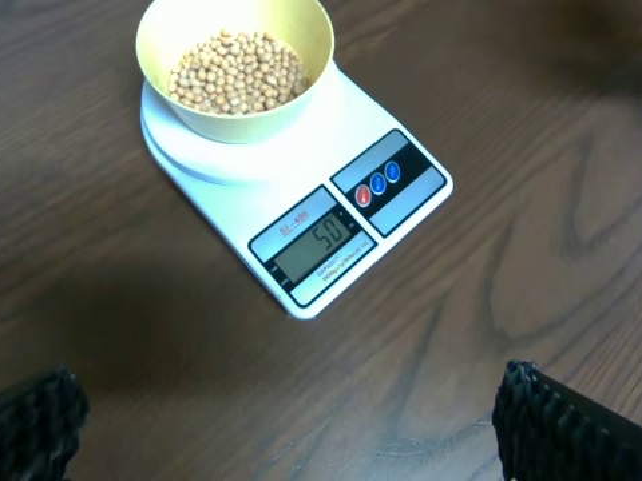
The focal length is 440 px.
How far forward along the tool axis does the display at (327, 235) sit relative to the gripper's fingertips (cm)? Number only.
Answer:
18.4
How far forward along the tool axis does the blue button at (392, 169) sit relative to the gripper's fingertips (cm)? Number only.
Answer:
22.3
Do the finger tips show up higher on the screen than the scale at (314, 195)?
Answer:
no
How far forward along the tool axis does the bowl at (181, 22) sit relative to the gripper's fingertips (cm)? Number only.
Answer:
24.6
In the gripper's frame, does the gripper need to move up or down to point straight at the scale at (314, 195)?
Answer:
down
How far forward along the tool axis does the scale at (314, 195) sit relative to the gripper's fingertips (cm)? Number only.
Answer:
20.2
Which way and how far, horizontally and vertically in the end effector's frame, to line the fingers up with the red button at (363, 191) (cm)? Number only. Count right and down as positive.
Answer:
(4.7, 2.7)
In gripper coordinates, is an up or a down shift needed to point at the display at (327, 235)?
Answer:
down
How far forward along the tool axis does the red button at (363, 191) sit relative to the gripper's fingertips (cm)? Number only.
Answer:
20.9
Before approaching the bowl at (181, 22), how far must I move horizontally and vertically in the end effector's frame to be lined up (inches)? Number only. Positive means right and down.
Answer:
(-2.9, -3.0)
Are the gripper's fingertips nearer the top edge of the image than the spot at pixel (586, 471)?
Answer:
yes
